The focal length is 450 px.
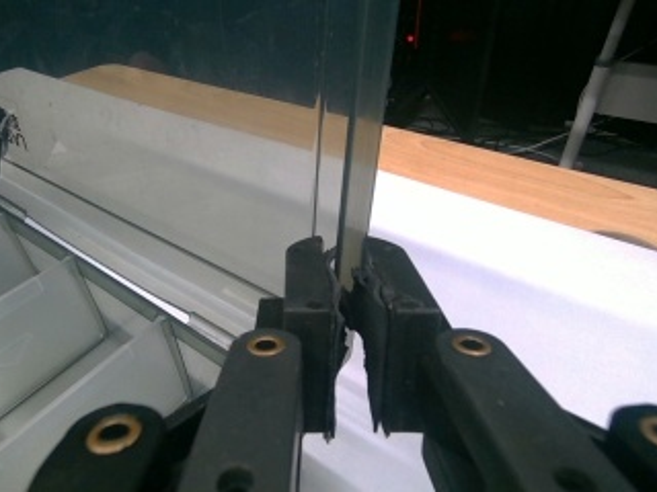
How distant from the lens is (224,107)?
0.375 feet

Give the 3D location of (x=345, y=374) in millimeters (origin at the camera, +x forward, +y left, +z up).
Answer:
(161, -6, -46)

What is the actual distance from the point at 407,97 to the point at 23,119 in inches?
71.06

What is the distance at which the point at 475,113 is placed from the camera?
4.708ft

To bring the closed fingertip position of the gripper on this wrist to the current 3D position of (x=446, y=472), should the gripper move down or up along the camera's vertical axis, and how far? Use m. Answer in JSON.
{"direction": "down", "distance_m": 0.029}

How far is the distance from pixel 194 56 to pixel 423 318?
85 mm

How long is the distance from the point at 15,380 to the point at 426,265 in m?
0.165

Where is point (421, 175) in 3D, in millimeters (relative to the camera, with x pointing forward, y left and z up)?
(305, -62, 48)

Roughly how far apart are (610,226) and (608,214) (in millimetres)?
13

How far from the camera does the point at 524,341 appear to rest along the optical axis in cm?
17.1

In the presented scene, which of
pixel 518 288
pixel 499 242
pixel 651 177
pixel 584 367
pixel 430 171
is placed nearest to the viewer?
pixel 584 367

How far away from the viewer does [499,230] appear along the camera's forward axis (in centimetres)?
22.5

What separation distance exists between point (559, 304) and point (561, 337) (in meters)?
0.018

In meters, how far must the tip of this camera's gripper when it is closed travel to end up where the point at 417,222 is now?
0.127

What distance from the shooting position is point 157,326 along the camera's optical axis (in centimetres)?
12.5

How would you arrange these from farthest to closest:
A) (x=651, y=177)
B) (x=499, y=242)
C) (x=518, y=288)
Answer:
(x=651, y=177) → (x=499, y=242) → (x=518, y=288)

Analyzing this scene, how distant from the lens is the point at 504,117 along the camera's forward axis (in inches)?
64.35

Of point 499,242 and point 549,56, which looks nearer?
point 499,242

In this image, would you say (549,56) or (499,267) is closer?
(499,267)

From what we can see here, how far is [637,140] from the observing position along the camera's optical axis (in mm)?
1674

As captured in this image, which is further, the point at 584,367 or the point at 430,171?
the point at 430,171

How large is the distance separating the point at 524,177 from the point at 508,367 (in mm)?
266

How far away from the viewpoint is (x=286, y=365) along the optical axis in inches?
2.50

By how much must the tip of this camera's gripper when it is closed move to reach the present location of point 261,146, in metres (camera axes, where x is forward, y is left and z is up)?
(0.000, 0.019, 0.032)

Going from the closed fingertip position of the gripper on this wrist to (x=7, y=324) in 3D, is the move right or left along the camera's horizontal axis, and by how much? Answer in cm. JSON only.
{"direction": "left", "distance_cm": 10.4}

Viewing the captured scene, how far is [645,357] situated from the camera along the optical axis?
16.6 cm

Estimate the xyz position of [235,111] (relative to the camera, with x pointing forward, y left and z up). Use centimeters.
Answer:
(11.3, 2.4, 3.4)
